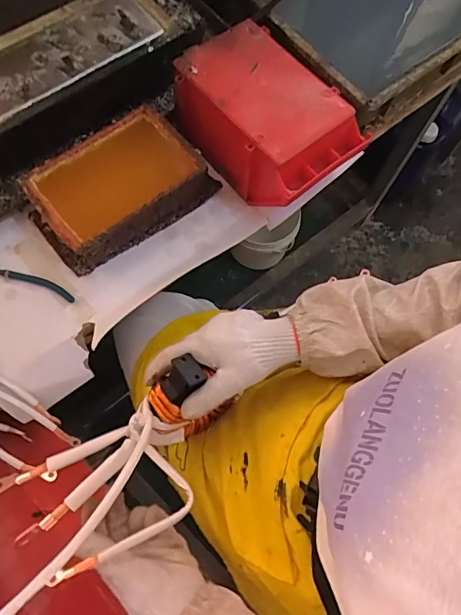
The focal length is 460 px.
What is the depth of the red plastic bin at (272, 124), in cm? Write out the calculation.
Edges: (202, 43), (320, 180)
True span ≈ 24.3 cm
Span in pixels = √((320 - 202)² + (180 - 43)²) = 181 px
Depth = focal length × true span / span in pixels = 460 × 24.3 / 181 = 61.8 cm
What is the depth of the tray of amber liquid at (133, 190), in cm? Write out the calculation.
Edges: (42, 234), (190, 145)
True span ≈ 22.8 cm
Span in pixels = √((190 - 42)² + (234 - 145)²) = 173 px
Depth = focal length × true span / span in pixels = 460 × 22.8 / 173 = 60.6 cm
